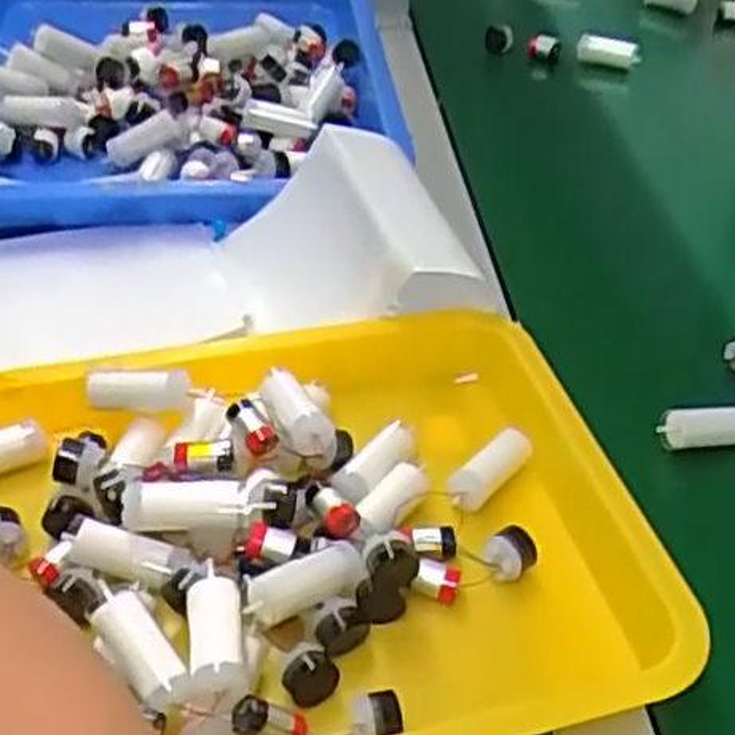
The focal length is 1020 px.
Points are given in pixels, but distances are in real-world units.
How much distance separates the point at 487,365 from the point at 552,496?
0.11 meters

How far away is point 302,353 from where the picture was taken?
1.818 feet

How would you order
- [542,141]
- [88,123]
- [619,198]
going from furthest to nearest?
[619,198], [542,141], [88,123]

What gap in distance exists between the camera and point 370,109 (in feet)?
2.67

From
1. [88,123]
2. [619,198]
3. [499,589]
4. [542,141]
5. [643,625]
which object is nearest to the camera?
[643,625]

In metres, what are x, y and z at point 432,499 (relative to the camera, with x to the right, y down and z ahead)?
(0.031, 0.063, 0.484)

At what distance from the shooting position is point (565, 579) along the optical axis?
44.8 cm

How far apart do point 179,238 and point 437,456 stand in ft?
0.81

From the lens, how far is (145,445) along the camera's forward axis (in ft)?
1.72

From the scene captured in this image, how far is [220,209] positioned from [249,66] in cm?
19.9

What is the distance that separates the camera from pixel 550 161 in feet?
3.76

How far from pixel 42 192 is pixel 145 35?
0.25m

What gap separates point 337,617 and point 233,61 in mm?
564

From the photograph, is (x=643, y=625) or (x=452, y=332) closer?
(x=643, y=625)

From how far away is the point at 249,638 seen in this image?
41.2cm

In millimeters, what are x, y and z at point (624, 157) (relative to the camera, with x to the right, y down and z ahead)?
(285, -233, 1137)

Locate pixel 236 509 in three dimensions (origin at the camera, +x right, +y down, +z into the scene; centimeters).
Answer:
(-5.7, 6.2, 44.8)

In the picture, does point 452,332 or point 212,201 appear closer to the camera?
point 452,332

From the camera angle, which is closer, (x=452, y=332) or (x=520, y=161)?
(x=452, y=332)

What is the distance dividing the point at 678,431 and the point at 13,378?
34.2 cm

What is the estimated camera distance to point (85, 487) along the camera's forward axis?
1.563 ft

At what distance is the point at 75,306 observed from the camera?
68.4 centimetres

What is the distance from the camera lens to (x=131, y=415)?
0.52 m
